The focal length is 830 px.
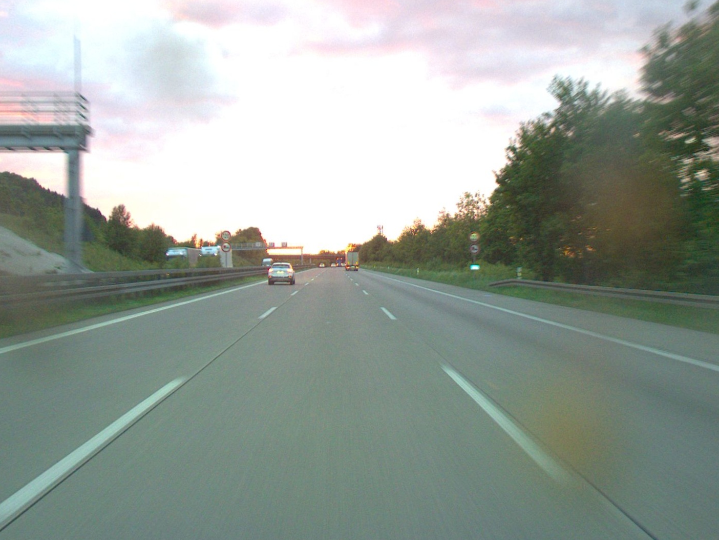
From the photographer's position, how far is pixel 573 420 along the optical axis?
832 cm

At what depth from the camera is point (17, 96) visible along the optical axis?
27.4 m

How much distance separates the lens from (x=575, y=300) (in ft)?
105

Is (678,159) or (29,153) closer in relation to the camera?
(29,153)

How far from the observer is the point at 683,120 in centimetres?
2665

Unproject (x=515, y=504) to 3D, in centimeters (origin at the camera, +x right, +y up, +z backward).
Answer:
(101, -144, -539)

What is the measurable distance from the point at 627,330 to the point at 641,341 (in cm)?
266

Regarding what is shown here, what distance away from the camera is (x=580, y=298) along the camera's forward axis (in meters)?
33.0

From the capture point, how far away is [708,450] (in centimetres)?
699

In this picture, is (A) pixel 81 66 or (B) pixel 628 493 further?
(A) pixel 81 66

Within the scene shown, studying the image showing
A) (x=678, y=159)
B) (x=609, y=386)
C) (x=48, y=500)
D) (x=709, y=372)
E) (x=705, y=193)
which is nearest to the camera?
(x=48, y=500)

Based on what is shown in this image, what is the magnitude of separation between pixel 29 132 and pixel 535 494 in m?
25.7

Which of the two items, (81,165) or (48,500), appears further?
(81,165)

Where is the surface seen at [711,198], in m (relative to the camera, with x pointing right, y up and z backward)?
(14.18, 2.73, -33.35)

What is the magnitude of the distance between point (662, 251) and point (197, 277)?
25.5 metres

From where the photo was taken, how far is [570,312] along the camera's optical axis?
2676cm

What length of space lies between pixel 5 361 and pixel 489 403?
26.3 feet

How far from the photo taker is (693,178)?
33246mm

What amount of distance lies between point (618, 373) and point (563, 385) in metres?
1.64

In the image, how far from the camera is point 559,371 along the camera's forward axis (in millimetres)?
12141

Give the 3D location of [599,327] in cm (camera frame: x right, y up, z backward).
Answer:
(587, -134, -2030)

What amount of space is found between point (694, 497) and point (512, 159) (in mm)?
50408

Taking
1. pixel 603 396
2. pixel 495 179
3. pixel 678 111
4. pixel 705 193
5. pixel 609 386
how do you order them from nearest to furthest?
1. pixel 603 396
2. pixel 609 386
3. pixel 678 111
4. pixel 705 193
5. pixel 495 179
